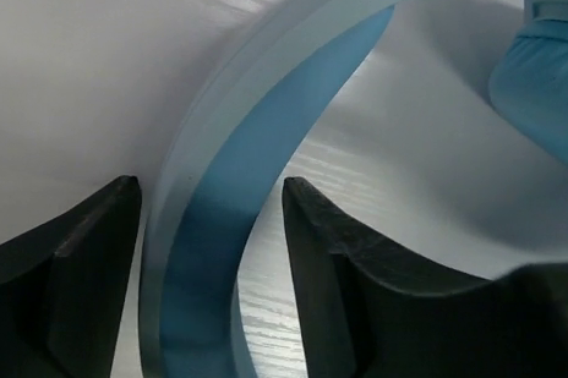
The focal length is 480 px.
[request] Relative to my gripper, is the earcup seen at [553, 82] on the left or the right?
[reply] right
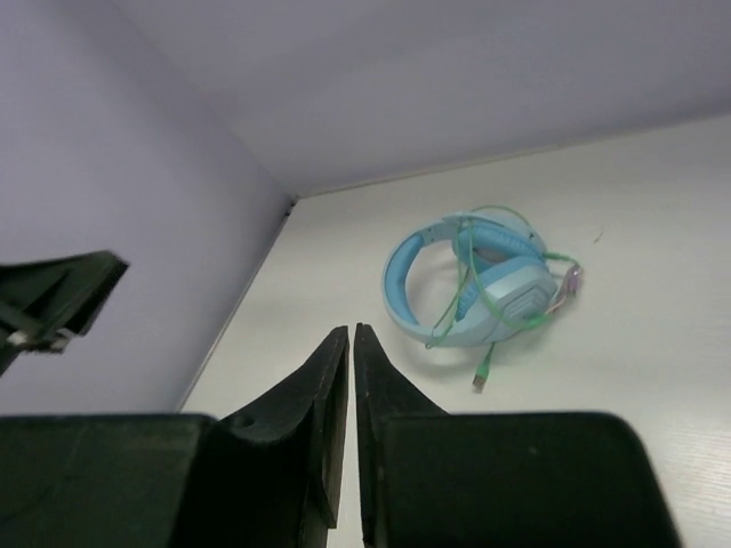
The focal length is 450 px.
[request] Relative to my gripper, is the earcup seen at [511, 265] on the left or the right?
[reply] right
